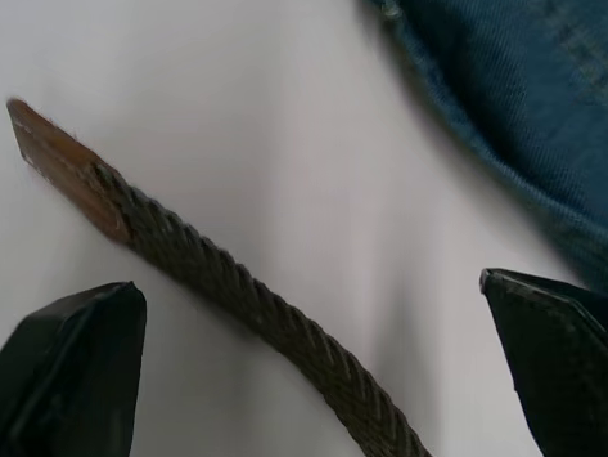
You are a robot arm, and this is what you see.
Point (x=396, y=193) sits 16.1 centimeters from the camera.
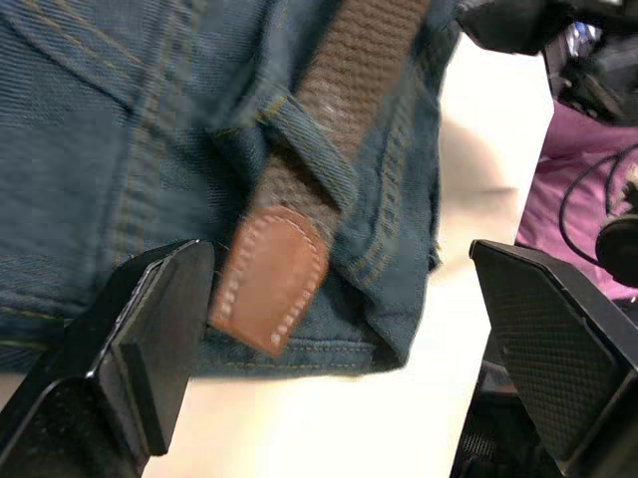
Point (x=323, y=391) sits 15.5 centimeters from the camera.
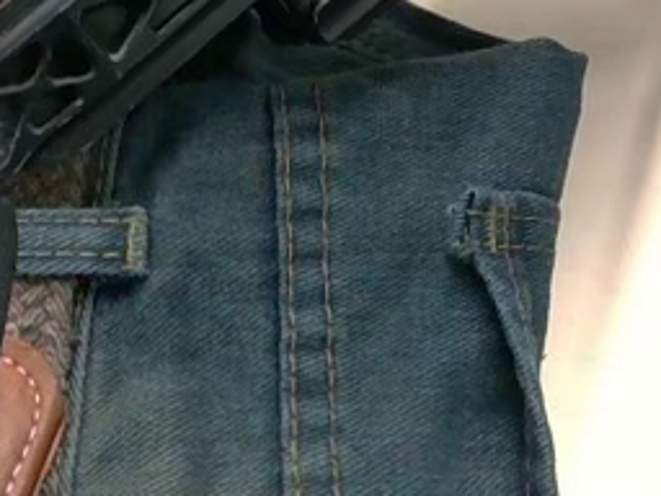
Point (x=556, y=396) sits 23.7 centimeters from the camera.
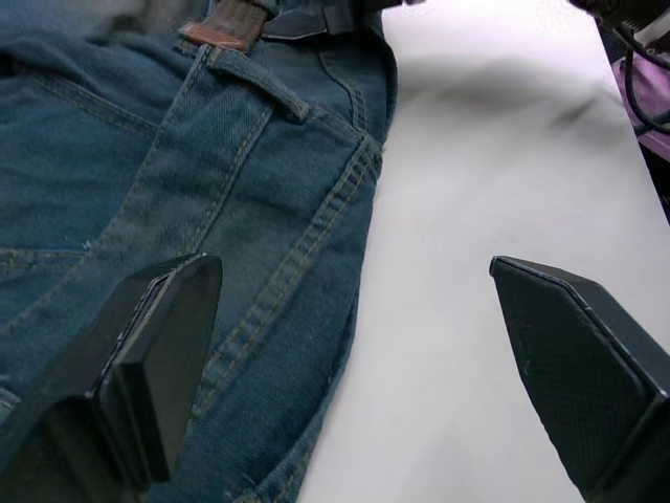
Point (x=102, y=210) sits 18.3 centimeters from the camera.
